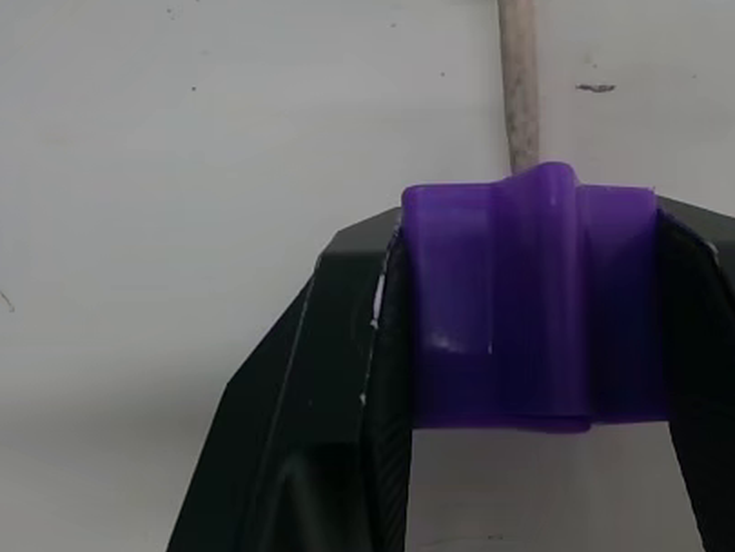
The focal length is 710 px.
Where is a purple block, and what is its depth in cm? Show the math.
Pixel: (538, 338)
Opposite edges: (527, 174), (539, 429)
Size in pixels = √((539 - 527)² + (429 - 174)²) = 255 px
Real size ≈ 2.8 cm
Depth = focal length × real size / size in pixels = 710 × 2.8 / 255 = 7.8 cm
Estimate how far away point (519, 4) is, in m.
0.109
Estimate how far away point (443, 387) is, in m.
0.079
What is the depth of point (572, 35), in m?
0.114
